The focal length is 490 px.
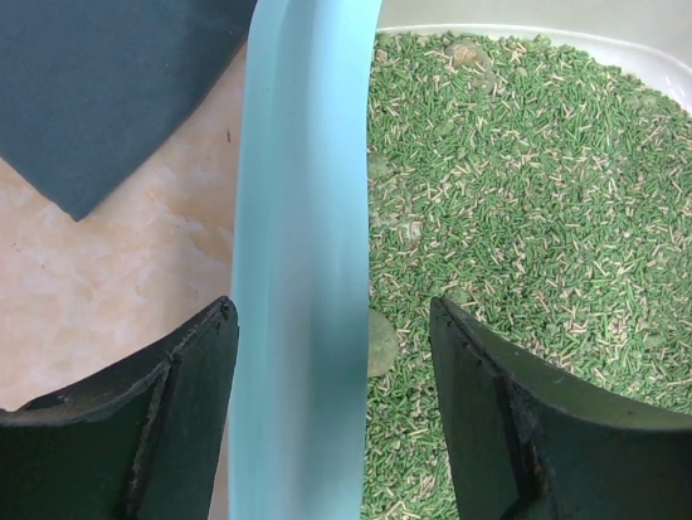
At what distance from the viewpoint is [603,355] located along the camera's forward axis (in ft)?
0.964

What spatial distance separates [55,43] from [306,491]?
10.15 inches

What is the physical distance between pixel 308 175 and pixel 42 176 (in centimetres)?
18.8

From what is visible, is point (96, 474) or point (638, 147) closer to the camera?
point (96, 474)

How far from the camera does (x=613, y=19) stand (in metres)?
0.298

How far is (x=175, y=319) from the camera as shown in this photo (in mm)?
281

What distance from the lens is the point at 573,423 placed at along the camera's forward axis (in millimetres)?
63

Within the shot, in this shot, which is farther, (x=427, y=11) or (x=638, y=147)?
(x=638, y=147)

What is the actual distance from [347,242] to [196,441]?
0.063m

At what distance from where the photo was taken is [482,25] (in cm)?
30.0

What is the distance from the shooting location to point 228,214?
0.946ft

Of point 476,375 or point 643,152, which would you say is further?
point 643,152

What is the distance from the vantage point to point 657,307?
316mm

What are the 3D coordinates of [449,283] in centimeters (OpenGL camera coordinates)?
(6.1, -1.4, -29.1)

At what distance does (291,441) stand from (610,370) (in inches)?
8.96

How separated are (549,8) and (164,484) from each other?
1.040 ft

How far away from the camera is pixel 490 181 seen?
0.997 ft

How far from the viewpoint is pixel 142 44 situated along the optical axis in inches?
10.14

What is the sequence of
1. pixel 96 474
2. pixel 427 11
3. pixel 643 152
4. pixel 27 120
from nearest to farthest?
pixel 96 474
pixel 27 120
pixel 427 11
pixel 643 152

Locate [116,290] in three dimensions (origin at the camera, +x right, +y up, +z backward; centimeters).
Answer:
(-13.1, -1.7, -27.7)

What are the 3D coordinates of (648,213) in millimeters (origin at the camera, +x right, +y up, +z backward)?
(193, 30, -316)

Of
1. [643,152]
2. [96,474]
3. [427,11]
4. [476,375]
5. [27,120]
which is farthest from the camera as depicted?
[643,152]

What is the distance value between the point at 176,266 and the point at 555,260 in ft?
0.731
